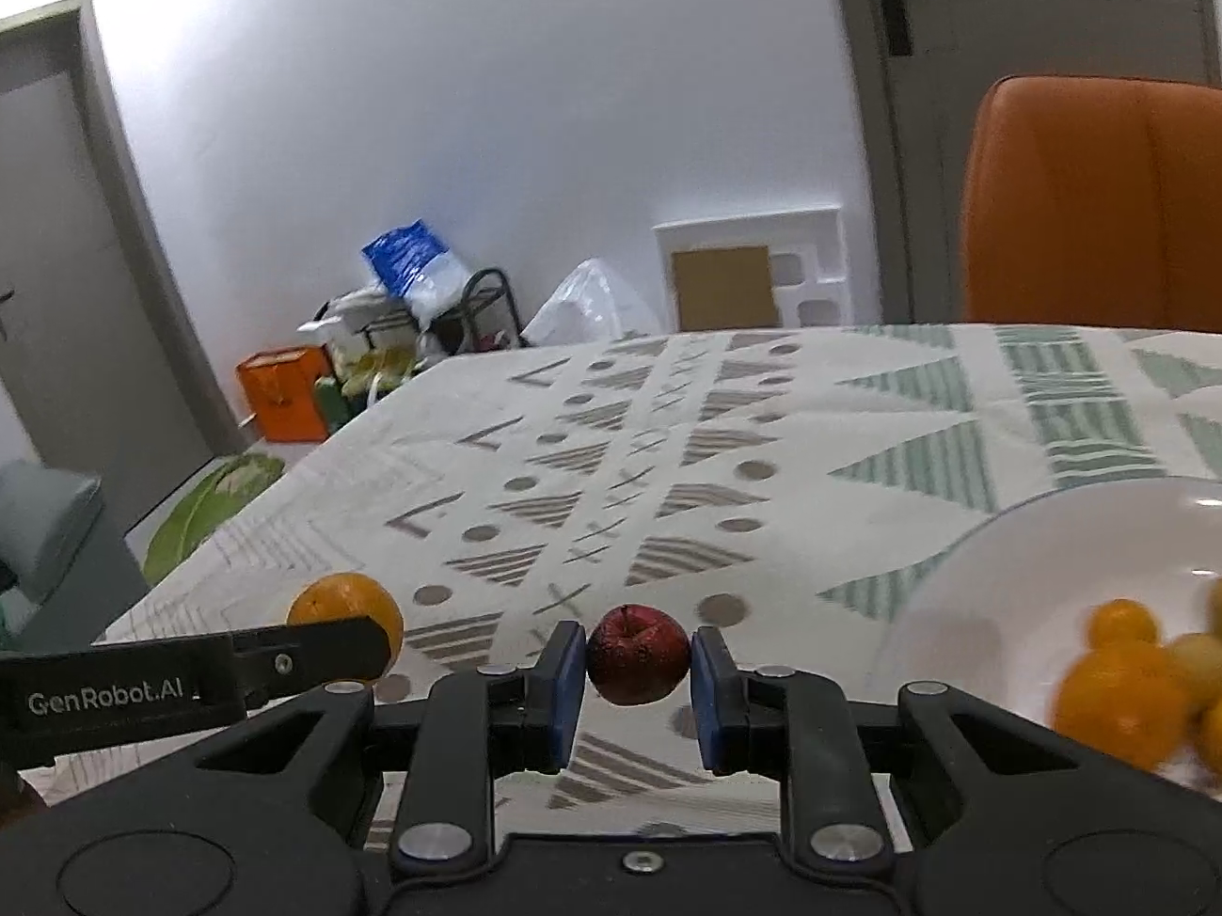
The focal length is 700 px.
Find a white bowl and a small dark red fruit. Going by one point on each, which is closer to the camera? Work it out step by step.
White bowl: at (1047, 538), depth ~ 20.3 cm
Small dark red fruit: at (638, 653), depth ~ 12.5 cm
Compare the depths: 12.5 < 20.3
Answer: small dark red fruit
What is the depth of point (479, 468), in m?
0.39
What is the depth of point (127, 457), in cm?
212.0
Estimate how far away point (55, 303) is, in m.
1.78
